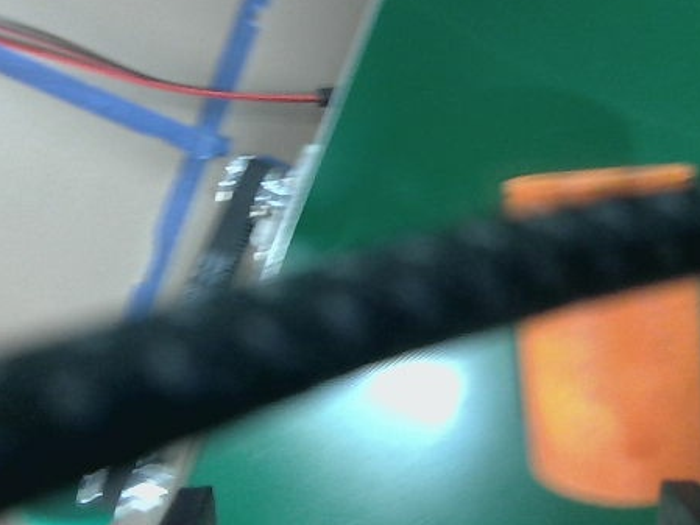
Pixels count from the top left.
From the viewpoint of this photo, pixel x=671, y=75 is 7.7 inches away.
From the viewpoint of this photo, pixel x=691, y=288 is 7.6 inches away.
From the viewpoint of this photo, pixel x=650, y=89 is 7.7 inches away.
